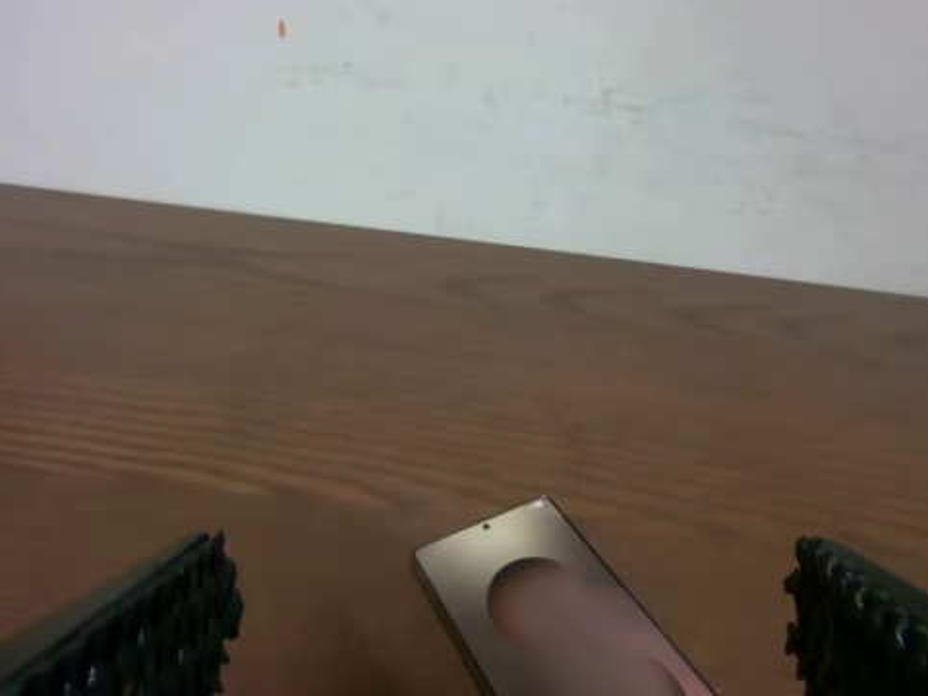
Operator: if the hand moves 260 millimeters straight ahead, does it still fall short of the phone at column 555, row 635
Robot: No
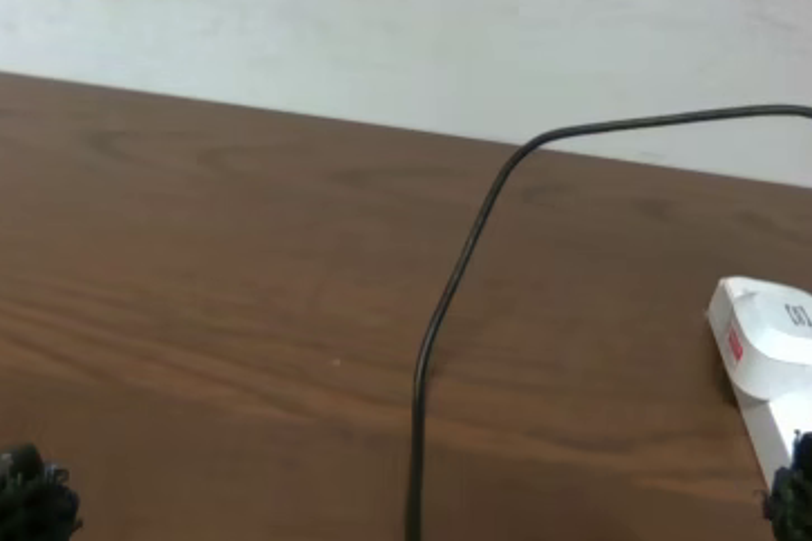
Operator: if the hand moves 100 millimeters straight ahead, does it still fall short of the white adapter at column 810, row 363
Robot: Yes
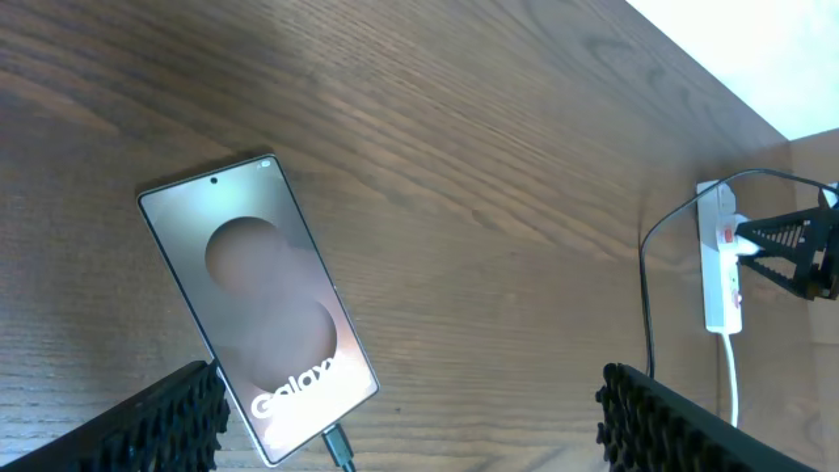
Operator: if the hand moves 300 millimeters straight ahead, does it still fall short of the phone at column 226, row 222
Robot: No
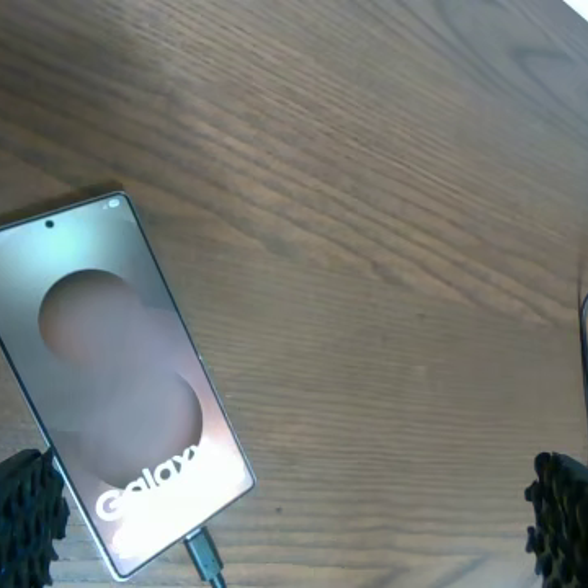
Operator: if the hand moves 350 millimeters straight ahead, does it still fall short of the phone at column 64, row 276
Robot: No
